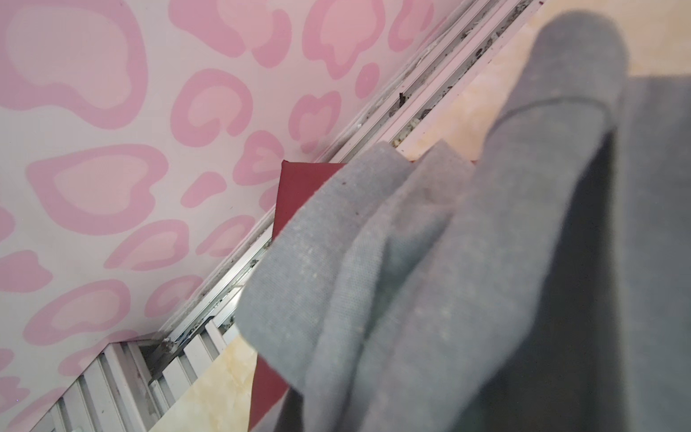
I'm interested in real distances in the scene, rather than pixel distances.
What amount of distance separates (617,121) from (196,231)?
0.278m

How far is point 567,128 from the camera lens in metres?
0.066

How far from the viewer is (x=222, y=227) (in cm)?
28.5

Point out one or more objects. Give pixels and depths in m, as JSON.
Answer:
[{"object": "rail", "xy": [418, 98], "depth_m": 0.278}]

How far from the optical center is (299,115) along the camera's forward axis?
0.264m

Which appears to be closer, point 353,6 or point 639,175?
point 639,175

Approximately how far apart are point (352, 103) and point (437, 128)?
0.312 feet

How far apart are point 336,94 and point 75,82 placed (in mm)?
193

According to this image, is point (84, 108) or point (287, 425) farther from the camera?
point (84, 108)

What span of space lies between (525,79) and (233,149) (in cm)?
21.2

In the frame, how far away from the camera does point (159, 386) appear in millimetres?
276

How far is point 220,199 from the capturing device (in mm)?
261

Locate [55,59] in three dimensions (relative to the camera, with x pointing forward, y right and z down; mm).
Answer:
(130, -135, -68)

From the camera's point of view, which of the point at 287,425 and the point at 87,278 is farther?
the point at 87,278

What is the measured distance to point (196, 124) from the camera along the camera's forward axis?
0.200 meters

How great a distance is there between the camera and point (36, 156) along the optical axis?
14.7cm

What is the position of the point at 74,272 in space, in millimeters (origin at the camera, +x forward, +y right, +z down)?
(205, -198, 39)

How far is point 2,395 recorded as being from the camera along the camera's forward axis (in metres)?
0.227
